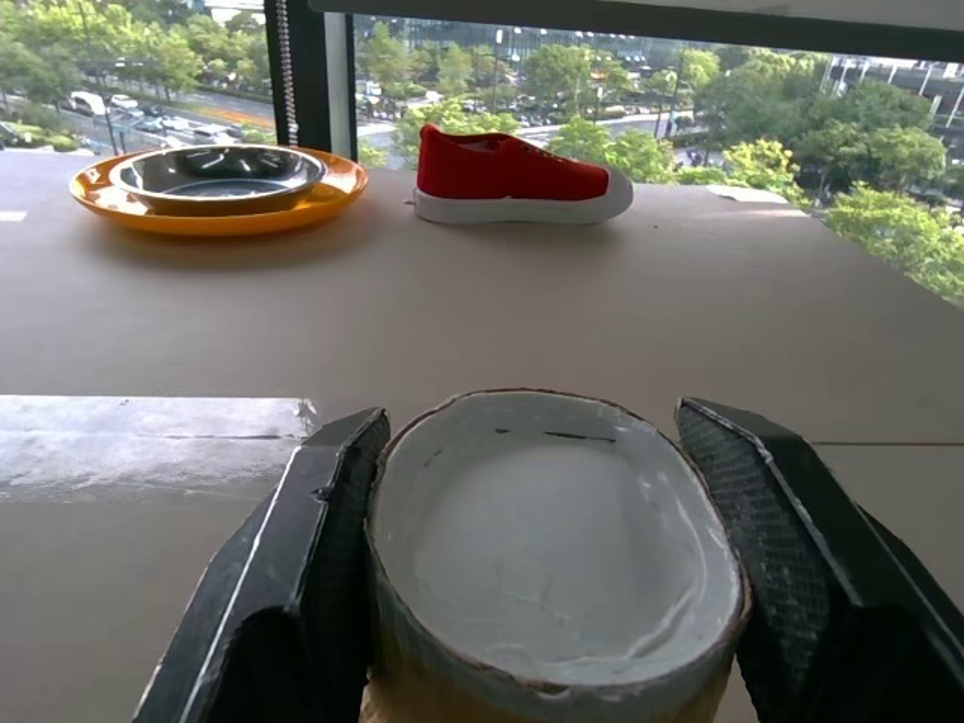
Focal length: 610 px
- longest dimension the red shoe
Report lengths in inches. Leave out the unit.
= 6.6
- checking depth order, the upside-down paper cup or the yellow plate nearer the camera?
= upside-down paper cup
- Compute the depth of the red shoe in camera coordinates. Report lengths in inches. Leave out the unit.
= 18.3
